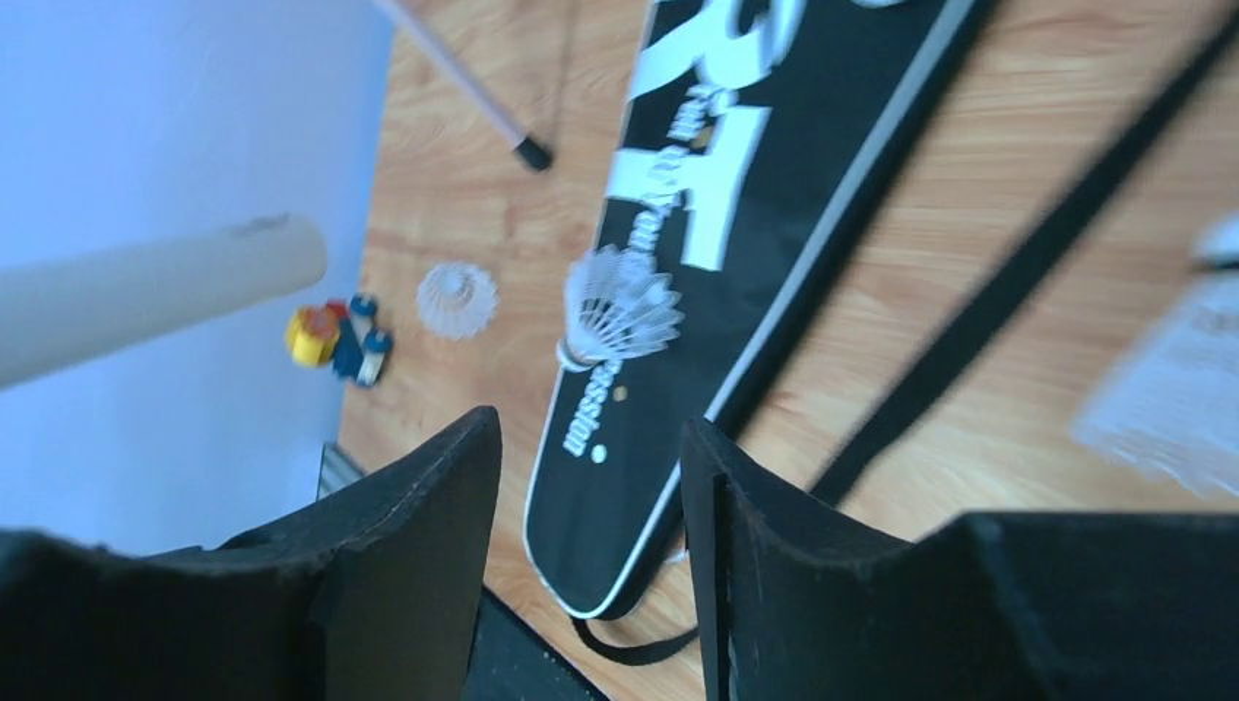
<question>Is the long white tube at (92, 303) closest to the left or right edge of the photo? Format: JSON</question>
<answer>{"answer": "left"}</answer>
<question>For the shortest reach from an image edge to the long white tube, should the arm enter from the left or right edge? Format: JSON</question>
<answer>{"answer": "left"}</answer>
